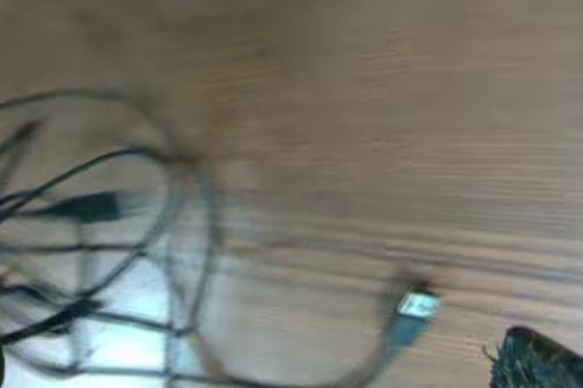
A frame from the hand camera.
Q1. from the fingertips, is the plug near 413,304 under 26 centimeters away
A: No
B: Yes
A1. B: Yes

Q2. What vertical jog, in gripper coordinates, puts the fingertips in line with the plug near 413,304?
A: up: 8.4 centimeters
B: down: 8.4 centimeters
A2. B: down: 8.4 centimeters

